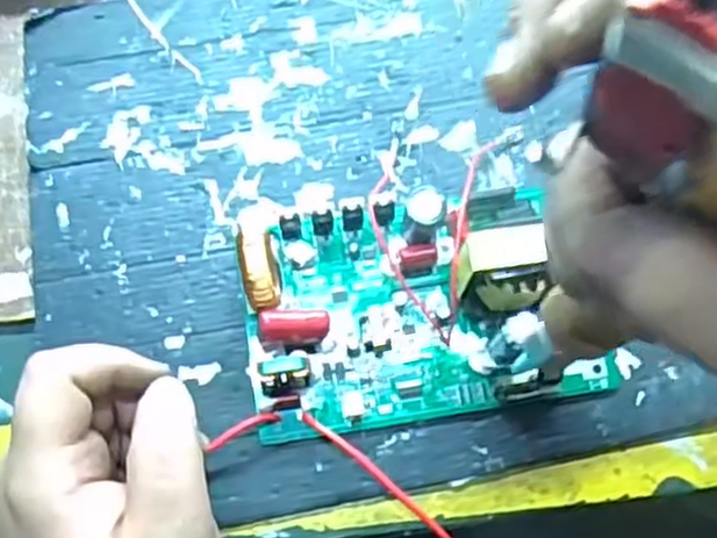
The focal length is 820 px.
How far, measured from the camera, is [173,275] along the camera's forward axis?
0.350 metres

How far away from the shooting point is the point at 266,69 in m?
0.384

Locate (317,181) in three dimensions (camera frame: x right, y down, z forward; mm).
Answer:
(-18, -39, 367)

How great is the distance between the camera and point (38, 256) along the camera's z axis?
352 millimetres

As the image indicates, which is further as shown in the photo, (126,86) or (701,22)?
(126,86)

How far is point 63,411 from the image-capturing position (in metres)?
0.250

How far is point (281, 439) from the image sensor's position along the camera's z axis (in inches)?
13.06

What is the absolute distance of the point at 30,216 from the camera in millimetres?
358

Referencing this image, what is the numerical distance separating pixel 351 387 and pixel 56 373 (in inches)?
4.91

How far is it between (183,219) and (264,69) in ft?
0.270

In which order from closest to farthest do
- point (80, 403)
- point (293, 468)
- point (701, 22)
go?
point (701, 22), point (80, 403), point (293, 468)

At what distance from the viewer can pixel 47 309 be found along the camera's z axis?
1.131ft

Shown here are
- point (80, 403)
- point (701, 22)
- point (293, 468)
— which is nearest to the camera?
point (701, 22)

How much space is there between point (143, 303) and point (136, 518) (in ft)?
0.391

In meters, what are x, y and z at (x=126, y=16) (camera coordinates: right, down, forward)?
(-0.110, -0.119, 0.389)

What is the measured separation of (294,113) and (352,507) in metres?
0.177

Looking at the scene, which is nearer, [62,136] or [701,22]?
[701,22]

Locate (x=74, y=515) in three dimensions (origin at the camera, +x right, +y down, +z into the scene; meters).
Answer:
(-0.086, 0.075, 0.248)

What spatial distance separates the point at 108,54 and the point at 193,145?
0.203ft

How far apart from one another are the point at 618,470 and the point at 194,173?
0.222 meters

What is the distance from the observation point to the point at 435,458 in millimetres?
333

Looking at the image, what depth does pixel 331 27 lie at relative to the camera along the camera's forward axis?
0.391m
